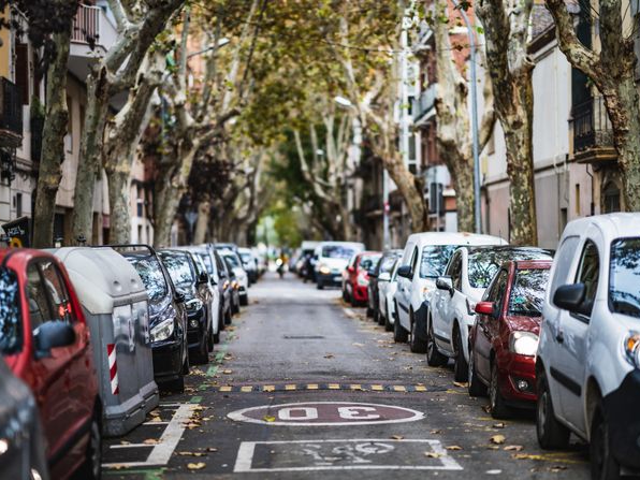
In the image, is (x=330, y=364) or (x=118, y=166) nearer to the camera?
(x=330, y=364)

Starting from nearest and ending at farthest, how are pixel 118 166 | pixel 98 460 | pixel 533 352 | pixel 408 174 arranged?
1. pixel 98 460
2. pixel 533 352
3. pixel 118 166
4. pixel 408 174

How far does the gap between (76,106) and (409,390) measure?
81.2 ft

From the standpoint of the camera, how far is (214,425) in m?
12.1

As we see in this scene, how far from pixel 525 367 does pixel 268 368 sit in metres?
6.61

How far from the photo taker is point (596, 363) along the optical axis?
8.48 metres

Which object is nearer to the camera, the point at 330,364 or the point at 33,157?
the point at 330,364

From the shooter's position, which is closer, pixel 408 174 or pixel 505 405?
pixel 505 405

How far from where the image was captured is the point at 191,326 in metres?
18.3

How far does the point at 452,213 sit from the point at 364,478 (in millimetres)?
48309

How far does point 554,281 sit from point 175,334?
5517 mm

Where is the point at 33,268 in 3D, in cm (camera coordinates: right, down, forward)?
(-172, 17, 811)

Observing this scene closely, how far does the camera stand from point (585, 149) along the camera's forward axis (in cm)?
3068

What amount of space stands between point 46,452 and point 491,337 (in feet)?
21.4

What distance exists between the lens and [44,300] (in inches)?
336

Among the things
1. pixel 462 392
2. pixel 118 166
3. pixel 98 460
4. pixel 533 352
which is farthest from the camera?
pixel 118 166

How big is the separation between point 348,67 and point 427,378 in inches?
919

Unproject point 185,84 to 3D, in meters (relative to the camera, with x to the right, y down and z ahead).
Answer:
(-3.79, -4.38, 38.09)

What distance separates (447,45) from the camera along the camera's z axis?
30511 millimetres

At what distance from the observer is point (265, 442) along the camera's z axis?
11043 millimetres

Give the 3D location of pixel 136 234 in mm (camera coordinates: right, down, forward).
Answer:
(-7267, -213, 53720)

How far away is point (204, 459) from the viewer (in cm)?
1023

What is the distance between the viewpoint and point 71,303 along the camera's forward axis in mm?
9111
